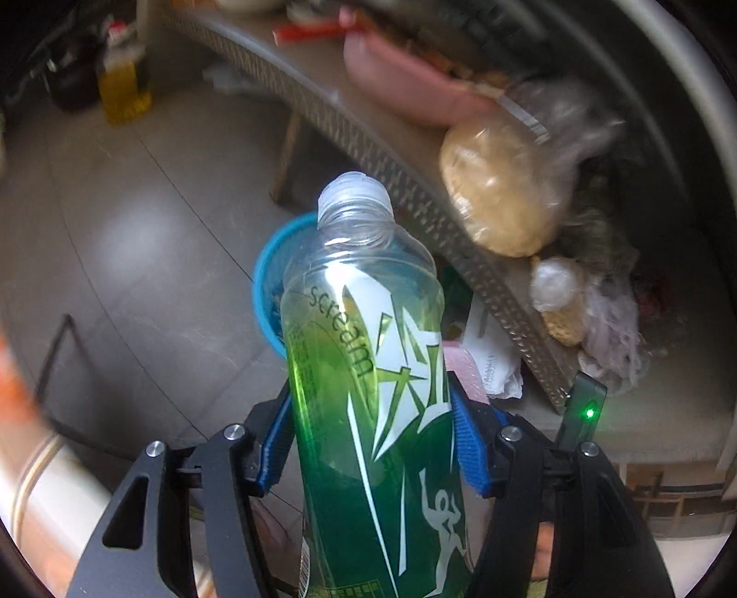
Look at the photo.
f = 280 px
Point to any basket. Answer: (267,285)
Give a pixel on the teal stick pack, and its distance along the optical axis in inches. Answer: Can't see any teal stick pack.
